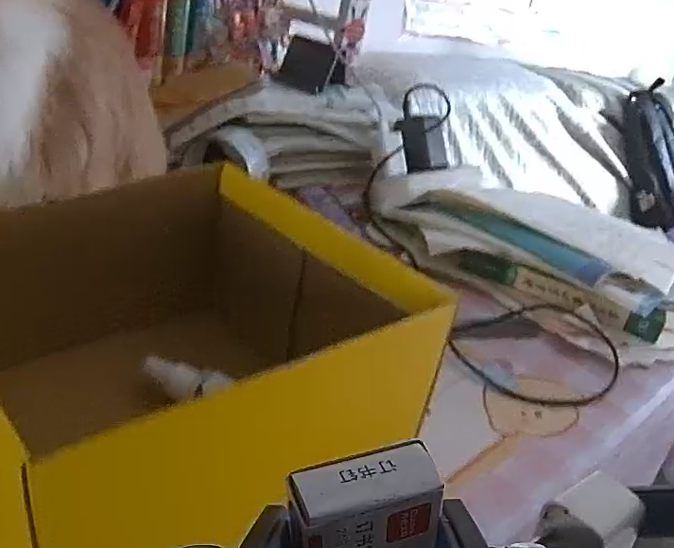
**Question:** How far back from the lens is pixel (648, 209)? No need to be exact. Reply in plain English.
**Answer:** Pixel (648, 209) sits about 71 inches away.

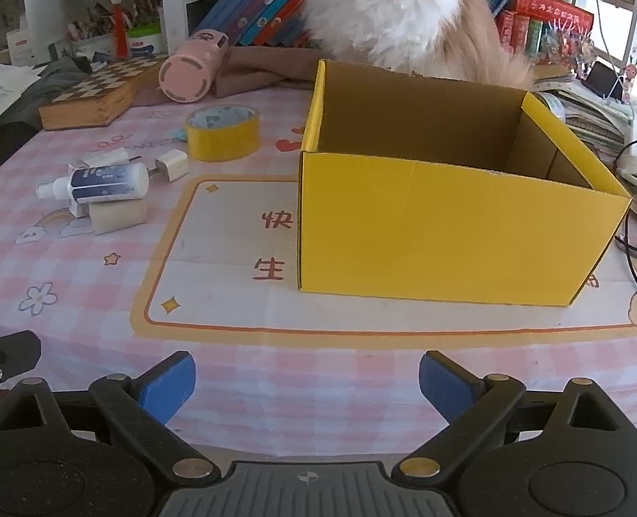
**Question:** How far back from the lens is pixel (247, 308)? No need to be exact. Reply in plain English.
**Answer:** Pixel (247, 308) sits about 11 inches away.

